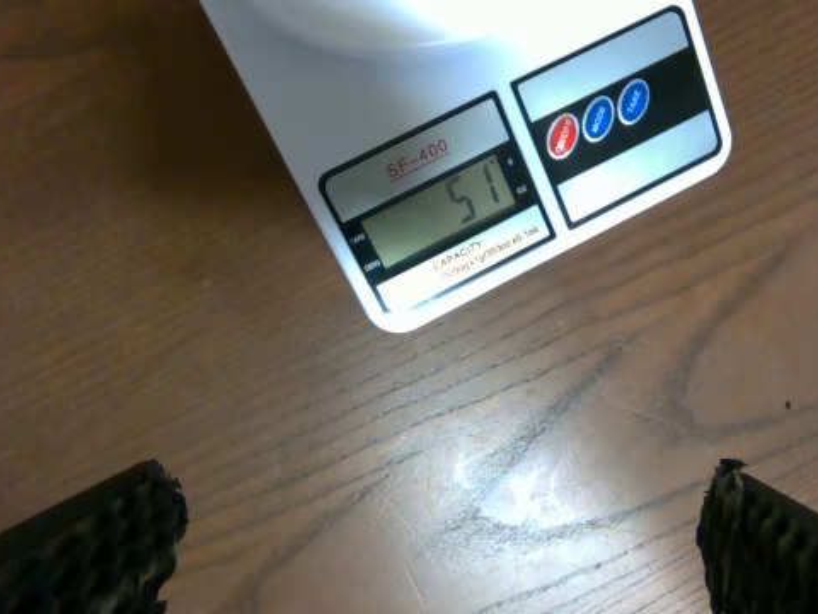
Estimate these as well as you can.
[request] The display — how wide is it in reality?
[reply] About 0.017 metres.
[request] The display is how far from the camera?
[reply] About 0.191 metres.
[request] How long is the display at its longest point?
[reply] About 0.050 metres.
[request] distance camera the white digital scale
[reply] About 0.187 metres.
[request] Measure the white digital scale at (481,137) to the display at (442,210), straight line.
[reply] About 0.028 metres.
